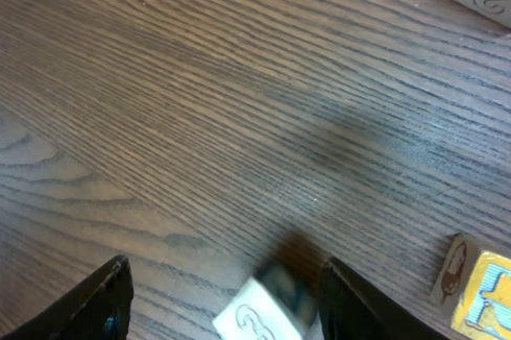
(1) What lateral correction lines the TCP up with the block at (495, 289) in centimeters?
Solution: right 9.0cm
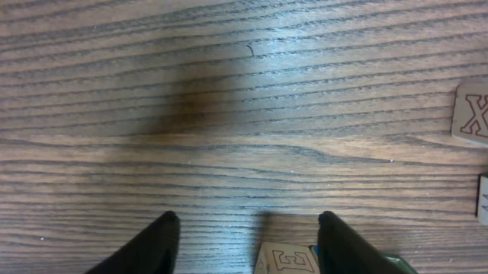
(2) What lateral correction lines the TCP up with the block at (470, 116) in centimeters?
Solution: right 11.8cm
